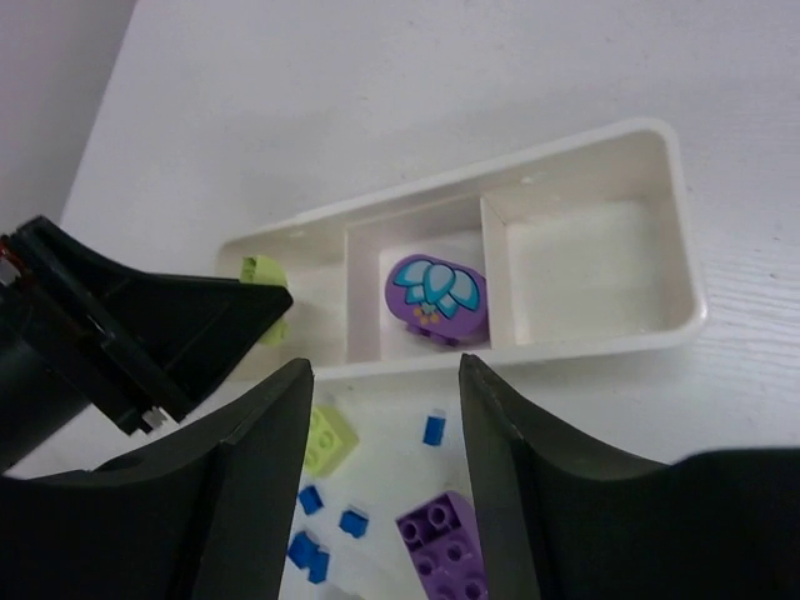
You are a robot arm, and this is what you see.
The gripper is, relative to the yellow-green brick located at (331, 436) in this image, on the right.
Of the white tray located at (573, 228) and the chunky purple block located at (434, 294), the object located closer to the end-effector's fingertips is the chunky purple block.
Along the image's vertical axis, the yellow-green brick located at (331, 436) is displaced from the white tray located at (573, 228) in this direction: down.
